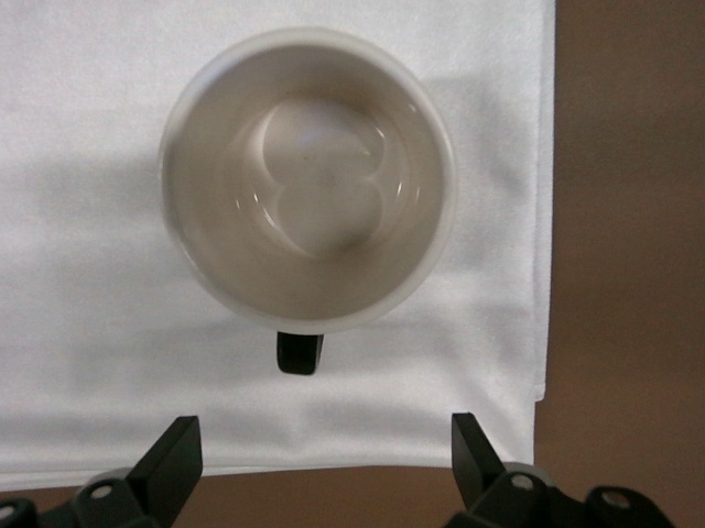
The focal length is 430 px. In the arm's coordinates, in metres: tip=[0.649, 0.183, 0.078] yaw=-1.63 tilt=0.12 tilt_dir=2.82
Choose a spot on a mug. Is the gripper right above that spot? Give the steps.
Mug: at (306, 167)
Going straight down, the gripper lands at: (337, 346)
Offset right in the image ≈ -0.014 m
Offset up in the image ≈ 0.094 m
Image right, in the arm's axes = (cos(yaw), sin(yaw)) = (cos(-1.63), sin(-1.63)) = (-0.059, -0.998)
Image up, in the arm's axes = (-sin(yaw), cos(yaw)) = (0.998, -0.059)
Move = offset right × image right + offset up × image up = -0.014 × (-0.059, -0.998) + 0.094 × (0.998, -0.059) = (0.095, 0.008) m
New position = tip + move = (0.649, 0.183) + (0.095, 0.008) = (0.744, 0.191) m
Length of the move = √(0.095² + 0.008²) = 0.095 m
Lined up (within 0.02 m)? 0.095 ≥ 0.02, so no
